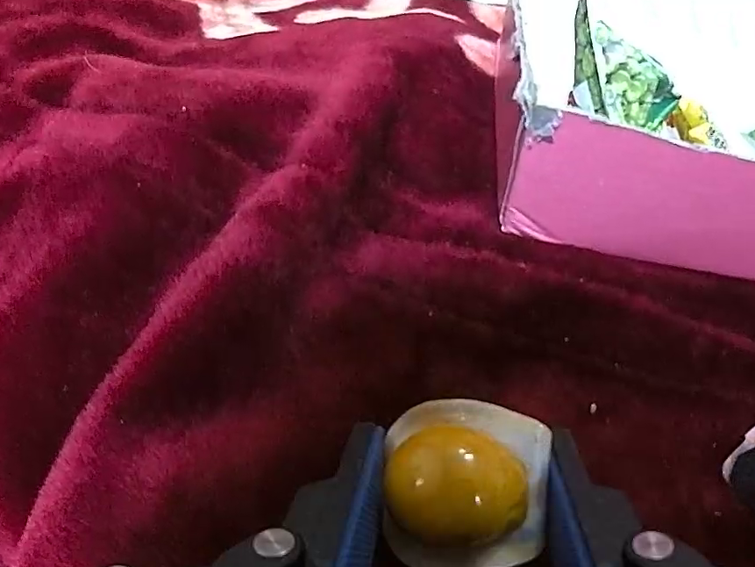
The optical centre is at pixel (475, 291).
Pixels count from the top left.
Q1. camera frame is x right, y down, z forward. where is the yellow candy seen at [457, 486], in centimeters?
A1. 0.0, 3.4, 9.7

